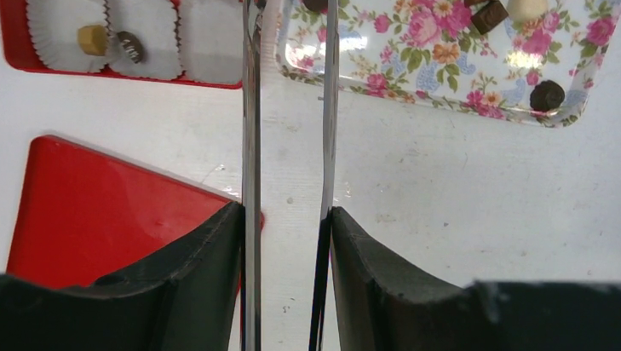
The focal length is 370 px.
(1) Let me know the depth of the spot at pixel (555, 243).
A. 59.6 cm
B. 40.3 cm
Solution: B.
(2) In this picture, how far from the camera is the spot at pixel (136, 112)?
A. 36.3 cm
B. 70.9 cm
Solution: A.
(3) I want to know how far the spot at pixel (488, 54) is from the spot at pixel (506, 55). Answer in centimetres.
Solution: 1.7 cm
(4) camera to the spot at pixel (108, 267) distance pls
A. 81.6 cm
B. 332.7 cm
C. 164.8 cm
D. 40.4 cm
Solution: D.
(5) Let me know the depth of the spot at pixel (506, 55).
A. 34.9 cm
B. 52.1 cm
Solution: A.
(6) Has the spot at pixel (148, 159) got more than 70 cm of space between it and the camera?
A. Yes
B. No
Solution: B.
